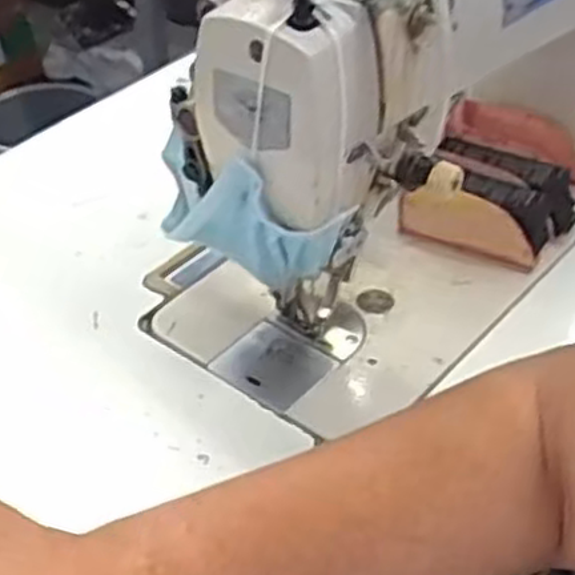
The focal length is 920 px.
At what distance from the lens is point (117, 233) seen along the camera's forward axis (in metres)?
0.684

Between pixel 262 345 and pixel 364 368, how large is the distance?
0.066 m

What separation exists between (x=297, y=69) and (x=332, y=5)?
36 millimetres

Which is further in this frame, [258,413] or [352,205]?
[258,413]

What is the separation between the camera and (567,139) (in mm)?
717

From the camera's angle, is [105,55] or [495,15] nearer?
[495,15]

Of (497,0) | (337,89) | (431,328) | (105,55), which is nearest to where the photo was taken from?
(337,89)

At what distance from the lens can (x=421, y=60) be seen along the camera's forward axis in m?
0.476

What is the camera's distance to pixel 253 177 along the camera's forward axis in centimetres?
47.0

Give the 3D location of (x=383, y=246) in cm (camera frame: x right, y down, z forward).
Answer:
(6.9, -2.9, 66.5)

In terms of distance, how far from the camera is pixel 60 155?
0.769 metres

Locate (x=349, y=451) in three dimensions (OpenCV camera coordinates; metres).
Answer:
(0.027, 0.073, 0.409)

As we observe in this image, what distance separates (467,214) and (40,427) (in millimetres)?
312

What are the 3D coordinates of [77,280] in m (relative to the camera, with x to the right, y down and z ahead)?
(-0.147, -0.005, 0.640)

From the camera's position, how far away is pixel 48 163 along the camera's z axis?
0.757 metres

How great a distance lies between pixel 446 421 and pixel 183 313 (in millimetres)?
254

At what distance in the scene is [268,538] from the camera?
1.276 ft

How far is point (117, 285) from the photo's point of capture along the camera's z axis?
0.630m

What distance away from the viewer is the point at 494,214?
615 mm

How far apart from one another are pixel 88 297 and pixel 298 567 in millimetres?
296

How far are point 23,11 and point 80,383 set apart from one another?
5.563ft

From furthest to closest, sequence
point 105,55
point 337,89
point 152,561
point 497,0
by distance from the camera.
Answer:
1. point 105,55
2. point 497,0
3. point 337,89
4. point 152,561

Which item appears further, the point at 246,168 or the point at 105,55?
the point at 105,55
